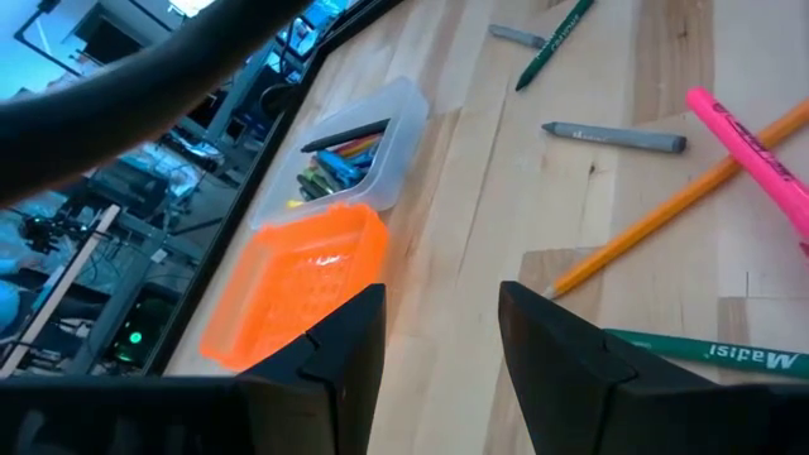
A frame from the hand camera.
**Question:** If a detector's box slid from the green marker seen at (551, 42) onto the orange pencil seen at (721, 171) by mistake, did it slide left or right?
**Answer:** right

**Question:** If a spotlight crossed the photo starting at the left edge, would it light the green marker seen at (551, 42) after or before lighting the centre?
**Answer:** after

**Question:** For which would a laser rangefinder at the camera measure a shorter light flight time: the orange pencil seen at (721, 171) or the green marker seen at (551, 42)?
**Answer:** the orange pencil

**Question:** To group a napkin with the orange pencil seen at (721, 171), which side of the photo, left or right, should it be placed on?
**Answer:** right

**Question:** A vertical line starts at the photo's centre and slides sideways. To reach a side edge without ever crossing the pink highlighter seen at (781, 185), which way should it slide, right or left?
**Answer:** left

